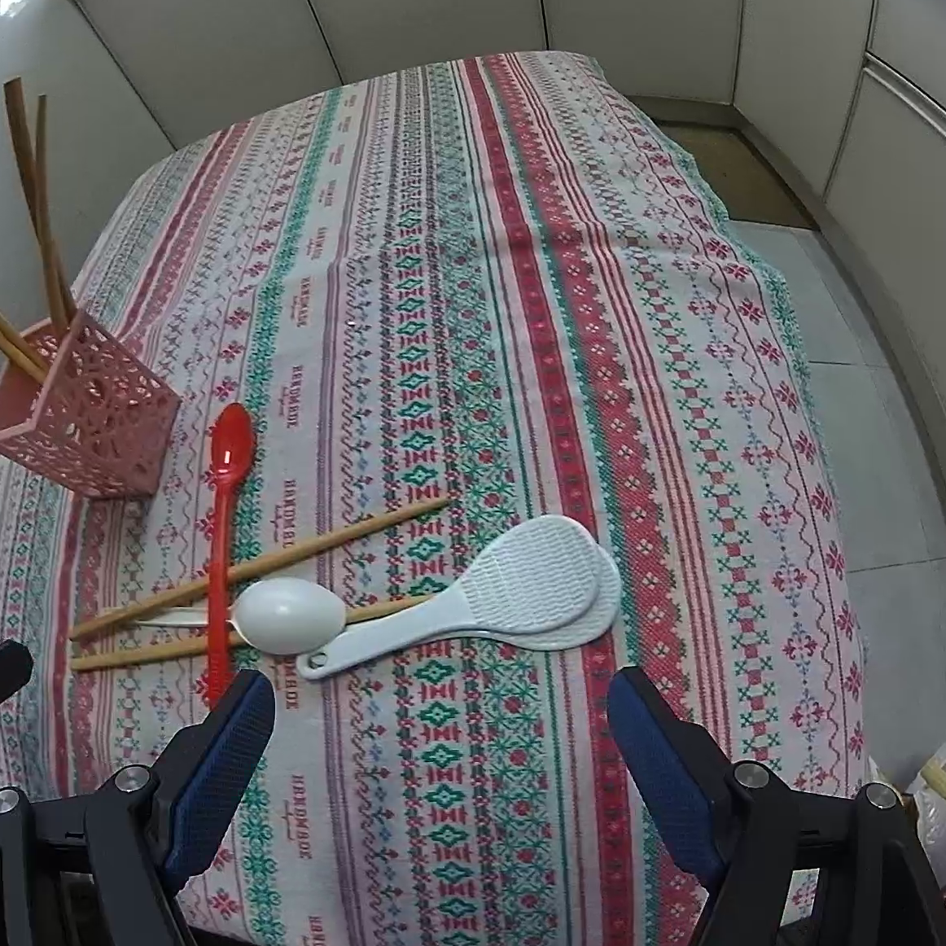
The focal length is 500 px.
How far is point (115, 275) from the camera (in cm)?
36.9
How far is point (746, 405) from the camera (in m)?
0.21
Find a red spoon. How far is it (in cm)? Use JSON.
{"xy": [234, 430], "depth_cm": 25.1}
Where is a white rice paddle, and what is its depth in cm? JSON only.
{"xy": [532, 580], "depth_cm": 20.4}
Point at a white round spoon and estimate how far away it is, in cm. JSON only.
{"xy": [283, 617], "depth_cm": 21.2}
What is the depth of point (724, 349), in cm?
21.9
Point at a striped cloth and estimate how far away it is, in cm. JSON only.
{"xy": [464, 279], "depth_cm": 26.1}
